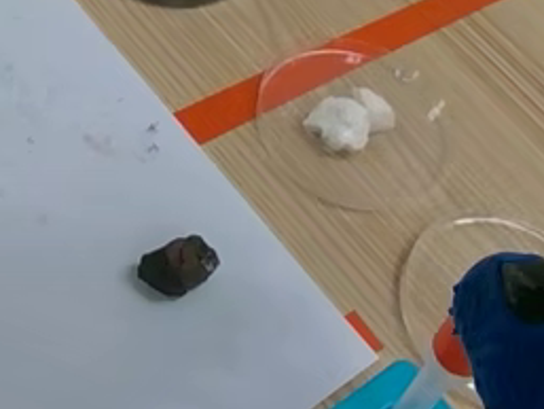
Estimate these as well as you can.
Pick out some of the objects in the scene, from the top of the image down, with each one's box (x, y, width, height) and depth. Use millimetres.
clear petri dish: [256, 40, 193, 170]; 377 mm
white rock: [353, 87, 43, 49]; 378 mm
white rock: [303, 95, 67, 58]; 364 mm
dark brown rock: [138, 235, 82, 64]; 304 mm

